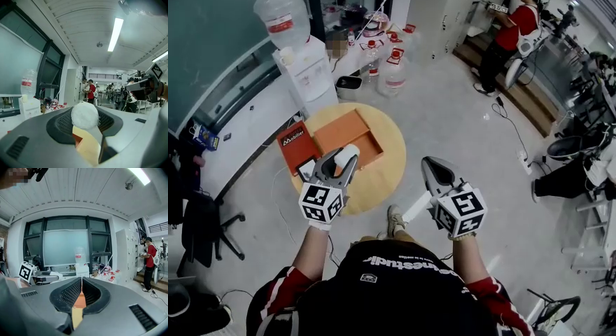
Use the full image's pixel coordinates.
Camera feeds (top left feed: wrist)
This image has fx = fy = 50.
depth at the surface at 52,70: 1.6 m
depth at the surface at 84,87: 2.7 m
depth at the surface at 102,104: 2.6 m
